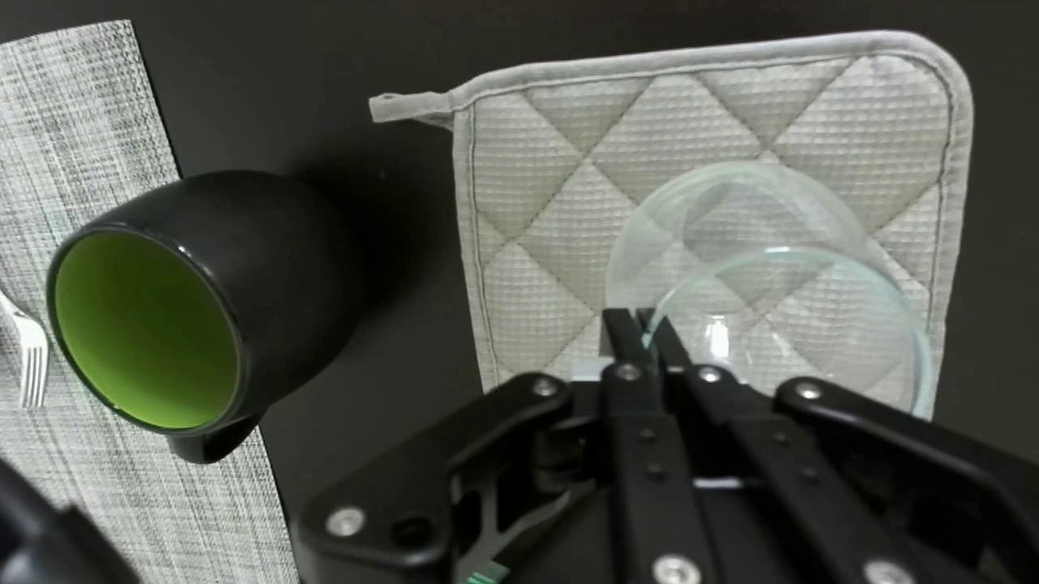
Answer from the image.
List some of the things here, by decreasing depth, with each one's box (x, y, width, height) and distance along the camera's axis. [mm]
silver fork: [0, 290, 49, 119], 388 mm
gray woven placemat: [0, 21, 298, 563], 327 mm
black and green mug: [47, 171, 317, 292], 268 mm
beige quilted pot holder: [370, 32, 603, 357], 266 mm

